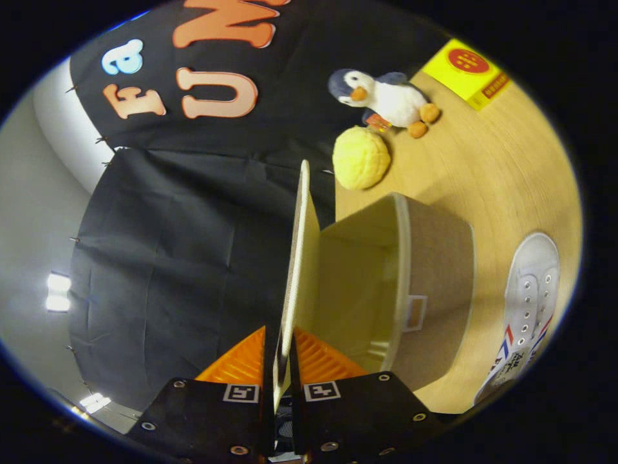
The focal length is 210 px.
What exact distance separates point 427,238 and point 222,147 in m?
1.07

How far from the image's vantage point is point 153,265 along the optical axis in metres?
0.74

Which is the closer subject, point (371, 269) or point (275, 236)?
point (371, 269)

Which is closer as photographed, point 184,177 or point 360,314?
point 360,314

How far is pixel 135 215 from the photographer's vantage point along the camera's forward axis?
79.3 cm

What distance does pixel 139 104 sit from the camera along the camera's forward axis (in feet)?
1.73

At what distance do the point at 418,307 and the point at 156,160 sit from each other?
1332 mm

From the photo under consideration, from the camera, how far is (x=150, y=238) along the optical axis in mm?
779

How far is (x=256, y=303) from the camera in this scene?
31.70 inches

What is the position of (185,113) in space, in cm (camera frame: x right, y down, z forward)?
(-50.8, -61.3, 67.1)

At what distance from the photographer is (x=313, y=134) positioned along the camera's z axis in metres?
0.83

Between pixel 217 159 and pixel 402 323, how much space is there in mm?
1113

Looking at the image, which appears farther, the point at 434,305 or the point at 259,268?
the point at 259,268

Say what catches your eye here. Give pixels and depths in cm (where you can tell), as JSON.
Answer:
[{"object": "yellow textured ball", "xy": [360, 157], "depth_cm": 43.9}, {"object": "yellow packet", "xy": [467, 70]}, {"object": "beige fabric storage box", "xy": [436, 271], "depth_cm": 19.2}, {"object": "white canvas shoe", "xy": [528, 303]}, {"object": "grey-and-white penguin plush", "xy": [387, 97], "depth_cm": 31.8}, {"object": "wooden table", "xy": [474, 168]}]

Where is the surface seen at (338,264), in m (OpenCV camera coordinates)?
(0.052, 0.063, 0.354)

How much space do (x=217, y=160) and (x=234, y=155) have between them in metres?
0.10

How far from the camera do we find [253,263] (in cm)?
86.1

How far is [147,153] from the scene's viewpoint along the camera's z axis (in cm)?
90.9
